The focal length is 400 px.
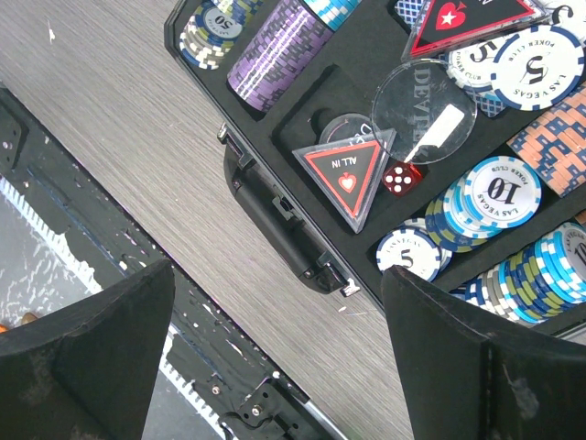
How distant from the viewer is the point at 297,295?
357mm

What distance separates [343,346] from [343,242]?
0.405 feet

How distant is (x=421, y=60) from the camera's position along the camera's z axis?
222mm

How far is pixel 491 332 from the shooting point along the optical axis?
0.08 metres

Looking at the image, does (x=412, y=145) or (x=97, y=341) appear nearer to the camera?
(x=97, y=341)

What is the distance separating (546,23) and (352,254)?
0.16 m

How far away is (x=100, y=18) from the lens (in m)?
0.39

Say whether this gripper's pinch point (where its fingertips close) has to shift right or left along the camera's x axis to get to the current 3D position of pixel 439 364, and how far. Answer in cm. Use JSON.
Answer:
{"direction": "right", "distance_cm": 4.2}

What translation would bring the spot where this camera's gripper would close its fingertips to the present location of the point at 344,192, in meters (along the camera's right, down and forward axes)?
(0.040, -0.038, 0.115)

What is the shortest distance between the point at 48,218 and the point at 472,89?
0.50 meters

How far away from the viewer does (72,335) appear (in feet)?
0.26

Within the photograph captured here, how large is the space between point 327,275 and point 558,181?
15.7 cm

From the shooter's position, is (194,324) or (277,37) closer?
(277,37)

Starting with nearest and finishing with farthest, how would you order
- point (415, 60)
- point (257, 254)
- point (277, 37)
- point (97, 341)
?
point (97, 341) < point (415, 60) < point (277, 37) < point (257, 254)

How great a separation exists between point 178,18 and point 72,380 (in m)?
0.28

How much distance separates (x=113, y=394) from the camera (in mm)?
96

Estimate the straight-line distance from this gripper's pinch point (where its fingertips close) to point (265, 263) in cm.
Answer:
21.8

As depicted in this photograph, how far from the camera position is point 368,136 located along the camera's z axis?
25.2 cm

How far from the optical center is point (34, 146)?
479mm

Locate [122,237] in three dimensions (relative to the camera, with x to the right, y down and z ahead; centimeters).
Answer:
(-19.3, 2.0, 44.2)

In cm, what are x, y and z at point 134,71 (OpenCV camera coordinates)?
(-15.7, -14.7, 38.7)

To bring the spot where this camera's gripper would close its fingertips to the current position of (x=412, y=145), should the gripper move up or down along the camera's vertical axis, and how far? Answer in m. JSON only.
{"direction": "up", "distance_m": 0.063}

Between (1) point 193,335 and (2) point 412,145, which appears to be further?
(1) point 193,335

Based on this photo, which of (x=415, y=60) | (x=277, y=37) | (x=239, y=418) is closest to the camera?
(x=415, y=60)

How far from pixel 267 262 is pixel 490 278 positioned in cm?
19.2

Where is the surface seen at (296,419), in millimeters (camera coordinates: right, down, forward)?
(3, 190, 375)

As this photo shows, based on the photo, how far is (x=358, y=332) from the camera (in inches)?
13.28
